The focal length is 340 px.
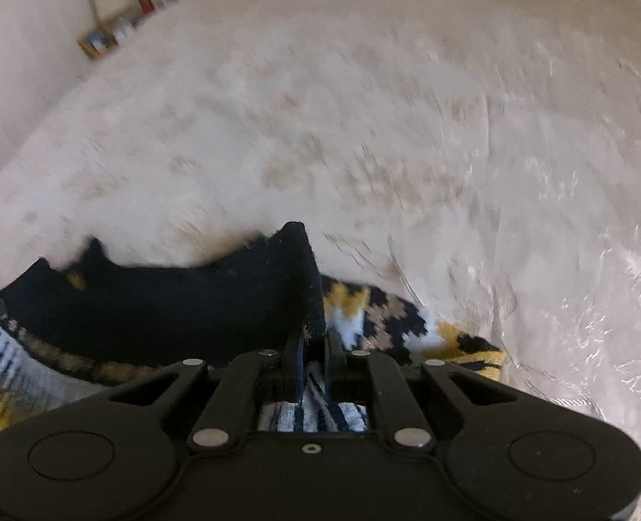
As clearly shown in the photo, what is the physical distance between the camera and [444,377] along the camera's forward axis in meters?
0.08

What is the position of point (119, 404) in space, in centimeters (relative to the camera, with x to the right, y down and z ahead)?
(-4.3, 3.1, 5.9)

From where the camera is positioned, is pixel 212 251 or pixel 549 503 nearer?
pixel 549 503

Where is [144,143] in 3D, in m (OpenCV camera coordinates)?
(-0.192, -0.129, 0.320)

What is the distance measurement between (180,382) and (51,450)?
3.8cm

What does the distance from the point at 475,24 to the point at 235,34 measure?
0.39 metres

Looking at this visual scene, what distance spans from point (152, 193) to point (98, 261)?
73 mm

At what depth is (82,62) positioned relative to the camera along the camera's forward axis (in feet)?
3.60

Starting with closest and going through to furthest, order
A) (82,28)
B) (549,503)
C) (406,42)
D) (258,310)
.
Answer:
(549,503) → (258,310) → (406,42) → (82,28)

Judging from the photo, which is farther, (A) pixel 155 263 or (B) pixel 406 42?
(B) pixel 406 42

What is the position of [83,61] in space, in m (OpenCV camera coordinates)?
(-1.111, -0.943, 1.096)

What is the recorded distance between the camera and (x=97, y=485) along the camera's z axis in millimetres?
36

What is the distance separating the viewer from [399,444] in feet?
0.18

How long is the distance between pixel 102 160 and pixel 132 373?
0.926 feet

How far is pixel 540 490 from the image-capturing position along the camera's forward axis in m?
0.04

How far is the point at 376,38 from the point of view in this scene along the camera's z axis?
0.35m

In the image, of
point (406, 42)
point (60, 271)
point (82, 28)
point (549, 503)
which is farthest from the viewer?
point (82, 28)

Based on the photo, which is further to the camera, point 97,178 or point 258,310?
point 97,178

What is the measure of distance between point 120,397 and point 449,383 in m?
0.08

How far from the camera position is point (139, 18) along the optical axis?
1.05 meters

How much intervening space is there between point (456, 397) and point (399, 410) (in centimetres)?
1.4

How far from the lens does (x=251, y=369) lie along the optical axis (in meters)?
0.09

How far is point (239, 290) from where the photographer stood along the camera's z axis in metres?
0.18
